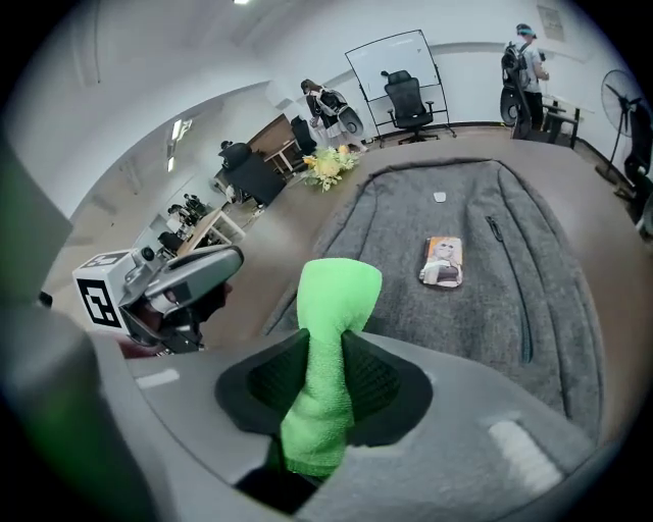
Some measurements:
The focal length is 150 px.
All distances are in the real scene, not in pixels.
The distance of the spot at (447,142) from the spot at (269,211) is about 68.1 cm.
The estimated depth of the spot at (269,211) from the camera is 59.3 cm.
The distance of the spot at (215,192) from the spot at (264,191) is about 587.4 cm.
